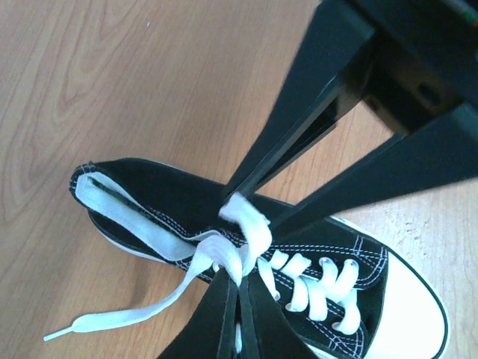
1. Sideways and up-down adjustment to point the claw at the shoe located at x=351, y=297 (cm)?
6.8 cm right and 6.4 cm down.
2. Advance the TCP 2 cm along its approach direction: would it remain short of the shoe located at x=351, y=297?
Yes.
